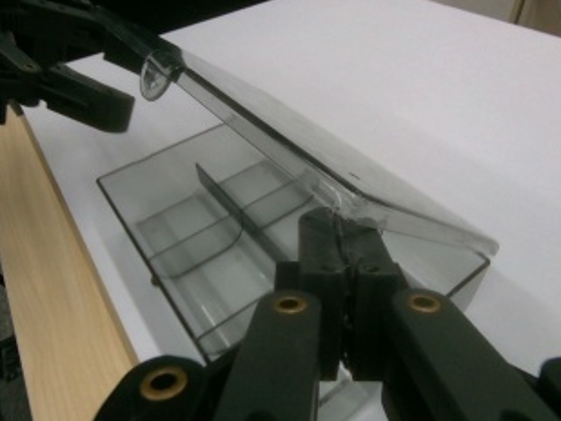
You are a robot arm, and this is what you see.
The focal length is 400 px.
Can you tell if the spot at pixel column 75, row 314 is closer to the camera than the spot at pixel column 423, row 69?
yes

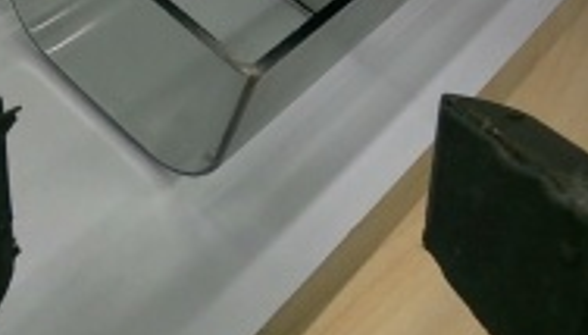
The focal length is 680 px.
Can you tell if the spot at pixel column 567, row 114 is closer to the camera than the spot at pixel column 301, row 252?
no

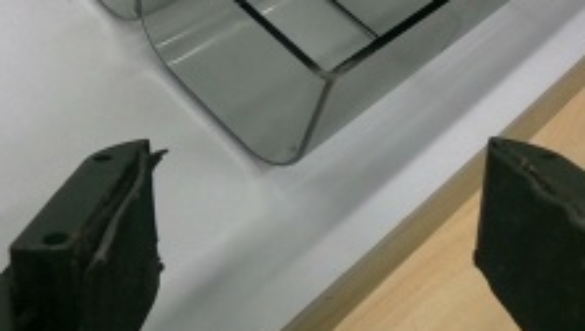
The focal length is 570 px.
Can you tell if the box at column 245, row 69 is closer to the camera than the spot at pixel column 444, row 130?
yes

